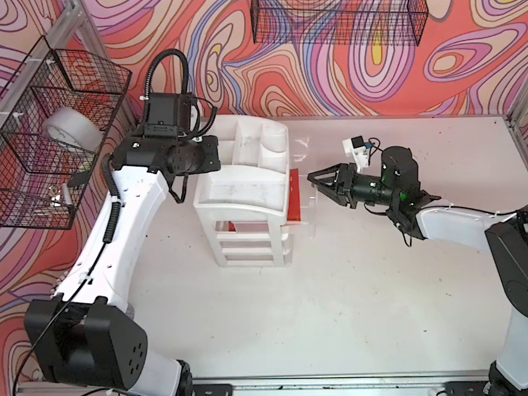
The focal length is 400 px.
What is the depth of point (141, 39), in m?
1.06
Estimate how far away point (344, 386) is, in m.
0.79
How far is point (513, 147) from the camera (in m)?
1.17
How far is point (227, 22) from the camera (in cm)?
102.7
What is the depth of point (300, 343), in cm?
83.0
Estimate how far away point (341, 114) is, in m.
1.26
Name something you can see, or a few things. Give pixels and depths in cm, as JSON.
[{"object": "white tape roll", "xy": [70, 127], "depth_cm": 74.9}]
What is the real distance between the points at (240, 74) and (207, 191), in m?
0.45
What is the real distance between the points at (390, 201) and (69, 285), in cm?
52.9
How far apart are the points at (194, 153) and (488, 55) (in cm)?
86.4
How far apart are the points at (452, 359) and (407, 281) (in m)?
0.17
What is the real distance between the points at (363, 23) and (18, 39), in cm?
76.5
